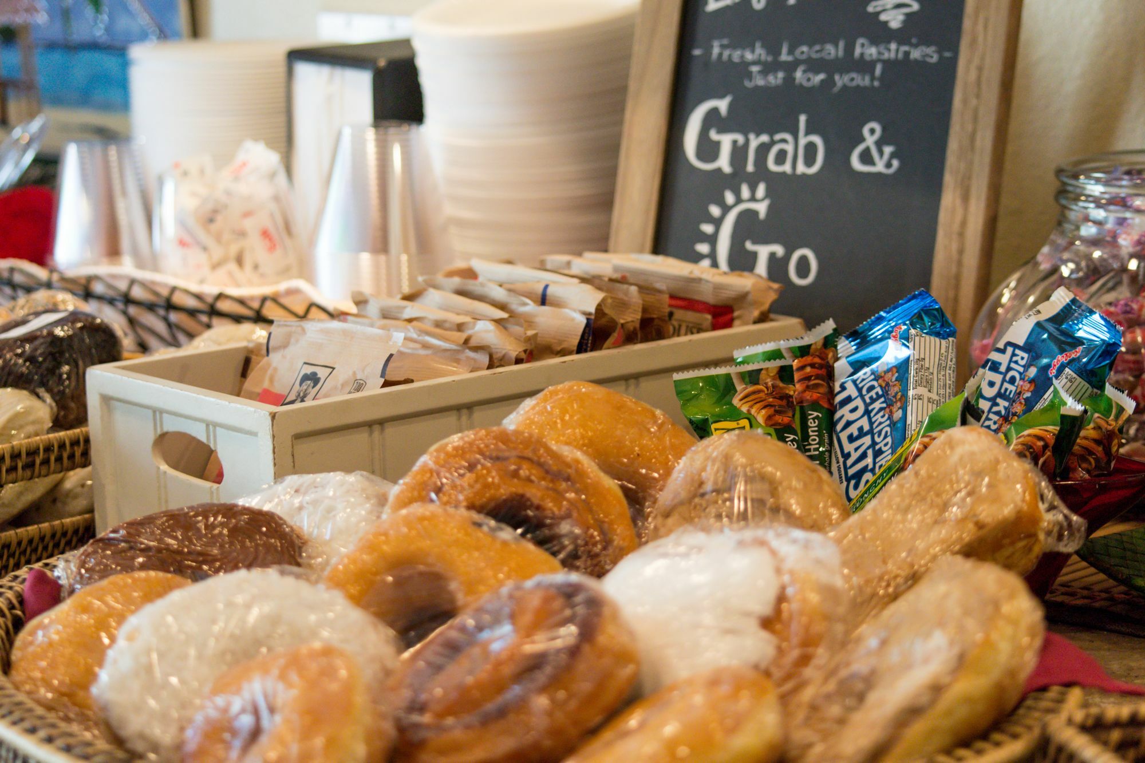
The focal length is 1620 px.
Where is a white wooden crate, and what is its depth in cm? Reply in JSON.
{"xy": [333, 420], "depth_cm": 73.1}
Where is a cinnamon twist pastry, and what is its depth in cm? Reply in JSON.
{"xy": [514, 676], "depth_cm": 48.7}
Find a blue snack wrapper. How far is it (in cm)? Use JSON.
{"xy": [888, 386], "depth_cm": 71.8}
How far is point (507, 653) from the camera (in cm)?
48.9
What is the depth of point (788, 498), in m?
0.594
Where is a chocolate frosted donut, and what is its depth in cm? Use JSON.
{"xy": [190, 544], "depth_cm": 59.4}
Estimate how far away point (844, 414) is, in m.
0.733
